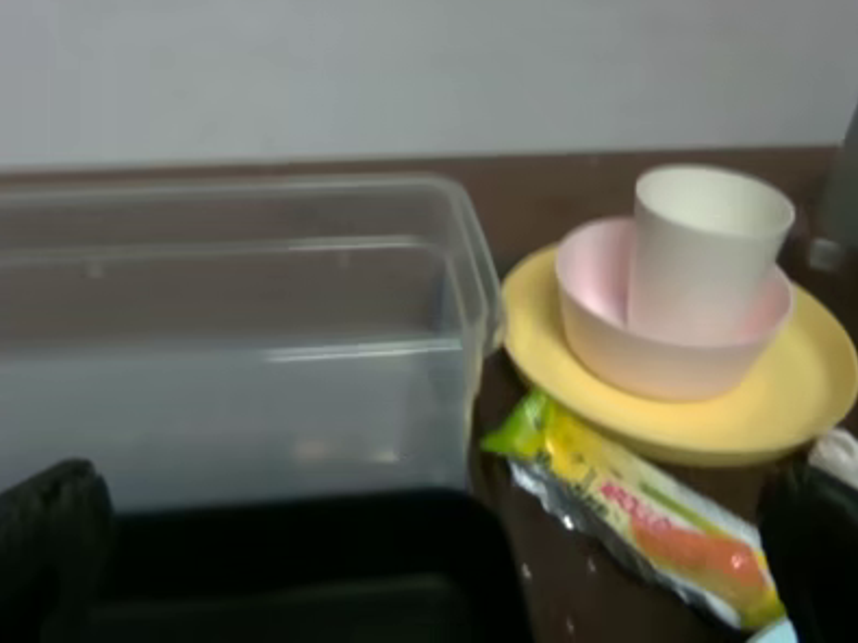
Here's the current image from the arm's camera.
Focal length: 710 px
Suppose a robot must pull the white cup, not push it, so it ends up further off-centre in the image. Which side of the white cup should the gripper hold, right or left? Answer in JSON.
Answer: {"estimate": "right"}
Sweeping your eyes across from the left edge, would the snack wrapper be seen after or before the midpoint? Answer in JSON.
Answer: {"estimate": "after"}
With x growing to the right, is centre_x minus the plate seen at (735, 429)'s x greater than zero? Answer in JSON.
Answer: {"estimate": "no"}
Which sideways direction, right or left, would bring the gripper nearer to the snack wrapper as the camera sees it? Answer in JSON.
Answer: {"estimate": "right"}
